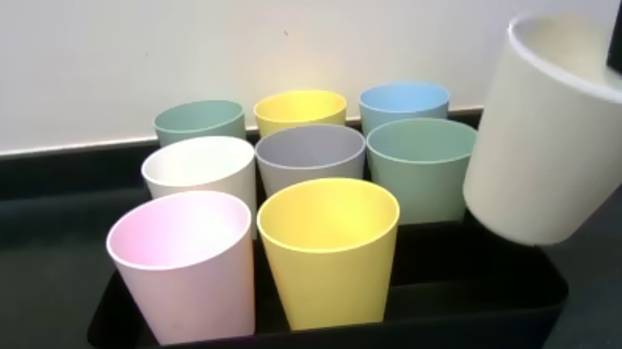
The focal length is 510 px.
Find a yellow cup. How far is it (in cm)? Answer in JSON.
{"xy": [326, 251], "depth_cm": 23.1}
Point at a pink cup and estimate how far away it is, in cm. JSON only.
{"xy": [185, 266], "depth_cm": 23.4}
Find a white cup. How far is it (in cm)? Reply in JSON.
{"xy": [569, 125], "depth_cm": 19.3}
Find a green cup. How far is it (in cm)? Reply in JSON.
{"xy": [420, 165], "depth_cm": 31.9}
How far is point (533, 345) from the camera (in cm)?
28.2
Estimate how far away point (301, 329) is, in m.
0.280
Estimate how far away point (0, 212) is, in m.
0.465
